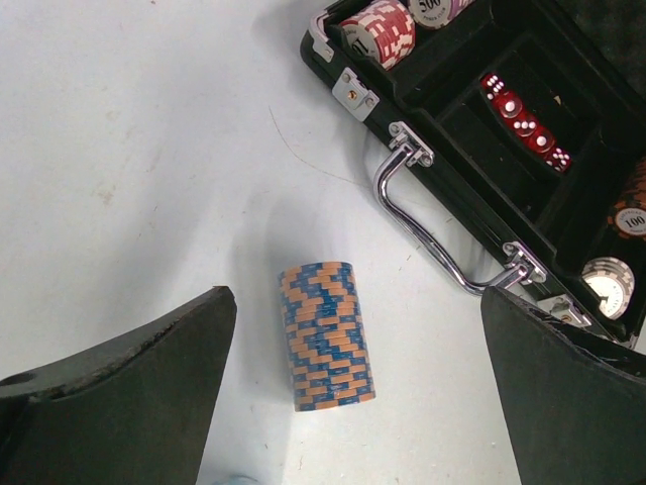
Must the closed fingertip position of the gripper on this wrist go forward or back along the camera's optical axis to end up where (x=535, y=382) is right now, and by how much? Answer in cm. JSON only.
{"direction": "back", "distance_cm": 5.0}

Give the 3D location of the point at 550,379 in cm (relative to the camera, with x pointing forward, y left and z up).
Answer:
(9.0, -5.0, -3.0)

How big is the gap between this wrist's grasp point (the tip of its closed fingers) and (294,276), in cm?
6.4

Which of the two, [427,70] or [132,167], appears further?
[427,70]

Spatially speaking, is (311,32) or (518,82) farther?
(518,82)

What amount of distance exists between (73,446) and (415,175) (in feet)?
0.807

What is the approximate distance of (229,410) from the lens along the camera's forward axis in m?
0.212

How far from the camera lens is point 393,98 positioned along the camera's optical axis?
0.257 meters

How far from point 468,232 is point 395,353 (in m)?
0.103

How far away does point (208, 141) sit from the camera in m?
0.252

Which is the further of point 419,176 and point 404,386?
point 419,176

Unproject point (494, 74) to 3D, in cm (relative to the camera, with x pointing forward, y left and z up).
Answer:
(31.3, -12.8, 12.5)

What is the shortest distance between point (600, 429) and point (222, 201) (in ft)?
0.685

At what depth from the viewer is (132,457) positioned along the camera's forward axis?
8.7 cm

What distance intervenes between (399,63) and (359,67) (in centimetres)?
3.9

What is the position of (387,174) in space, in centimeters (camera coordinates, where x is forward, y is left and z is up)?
(26.8, -4.0, 4.2)

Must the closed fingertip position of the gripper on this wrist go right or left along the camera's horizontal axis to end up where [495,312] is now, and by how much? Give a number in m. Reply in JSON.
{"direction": "right", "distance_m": 0.042}

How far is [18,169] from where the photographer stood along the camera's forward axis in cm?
21.6

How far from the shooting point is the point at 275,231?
249mm

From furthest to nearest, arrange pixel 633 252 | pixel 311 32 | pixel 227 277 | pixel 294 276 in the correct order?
pixel 633 252
pixel 311 32
pixel 227 277
pixel 294 276

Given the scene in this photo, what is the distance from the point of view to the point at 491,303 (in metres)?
0.133

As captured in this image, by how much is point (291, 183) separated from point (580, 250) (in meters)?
0.214

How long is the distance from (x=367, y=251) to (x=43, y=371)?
0.199 meters

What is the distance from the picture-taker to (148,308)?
215 mm

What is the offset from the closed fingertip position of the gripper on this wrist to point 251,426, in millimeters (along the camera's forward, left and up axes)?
(64, 45, -71)

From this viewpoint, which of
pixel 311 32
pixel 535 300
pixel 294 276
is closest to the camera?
pixel 294 276

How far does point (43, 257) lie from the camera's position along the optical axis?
20.8 cm
